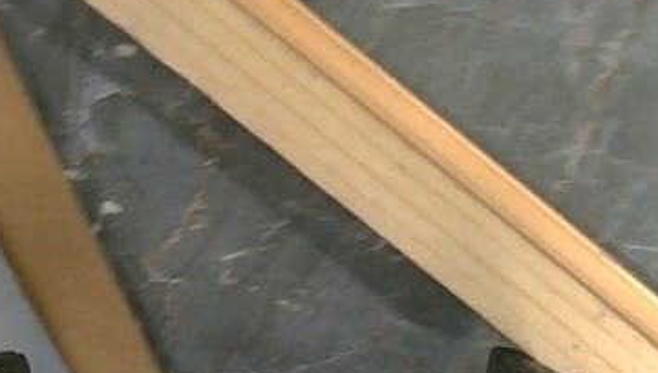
<question>Find the distance between the frame rail located at x=355, y=121 and the camera.
[A] 0.302 meters [B] 0.150 meters</question>
<answer>B</answer>
<question>What distance is the point at x=498, y=280 from the camera at?
[A] 0.043 meters [B] 0.100 meters [C] 0.065 meters [D] 0.154 meters</question>
<answer>D</answer>
<question>Could you estimate how far the point at x=154, y=152 is from the camera?
[A] 0.059 meters [B] 0.095 meters [C] 0.154 meters [D] 0.036 meters</question>
<answer>C</answer>
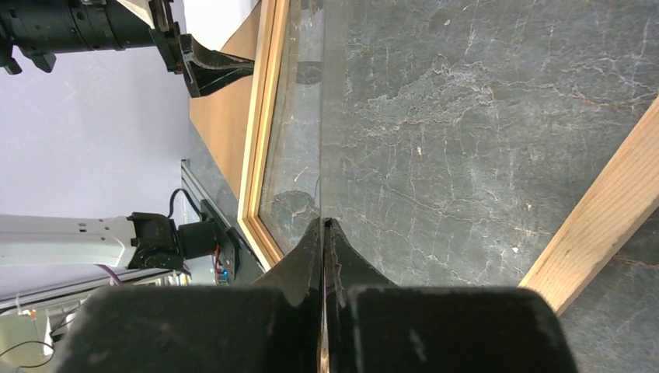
<question>Find the distance between the point at x=288, y=102 and the camera.
[A] 0.174 meters [B] 0.348 meters</question>
<answer>B</answer>
<question>What distance is the point at x=301, y=164 from the camera at?
[A] 0.343 meters [B] 0.714 meters</question>
<answer>A</answer>
<question>Could you estimate how far the point at x=311, y=259 is from the camera?
[A] 0.096 meters [B] 0.022 meters [C] 0.046 meters [D] 0.199 meters</question>
<answer>A</answer>
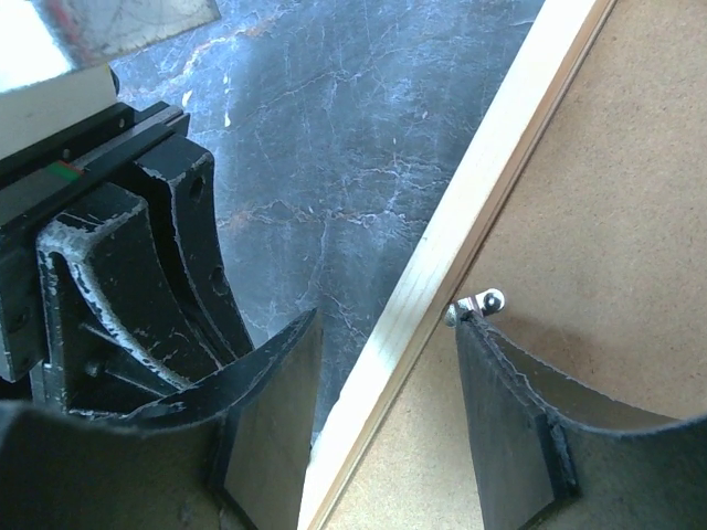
<question>Find the distance between the small metal clip located at x=477, y=303 and the camera.
[A] 0.038 meters [B] 0.061 meters [C] 0.152 meters [D] 0.096 meters</question>
<answer>C</answer>
<question>What distance is the board located at x=679, y=221 from the camera at?
[A] 0.196 meters [B] 0.122 meters</question>
<answer>B</answer>
<question>Could you estimate how far the point at x=512, y=506 is from the camera?
[A] 0.010 meters [B] 0.040 meters [C] 0.079 meters [D] 0.020 meters</question>
<answer>C</answer>
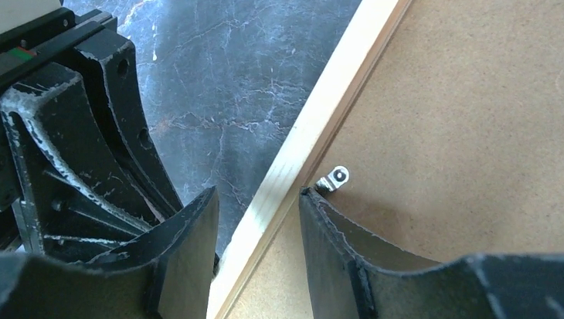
<question>Find the distance between the backing board located at x=477, y=125 and the camera.
[A] 0.256 meters [B] 0.128 meters</question>
<answer>B</answer>
<question>What distance is the point at x=174, y=119 from the camera at?
[A] 0.229 meters [B] 0.144 meters</question>
<answer>A</answer>
<question>Could you estimate how far the point at x=313, y=166 is from the camera?
[A] 0.087 meters [B] 0.159 meters</question>
<answer>B</answer>
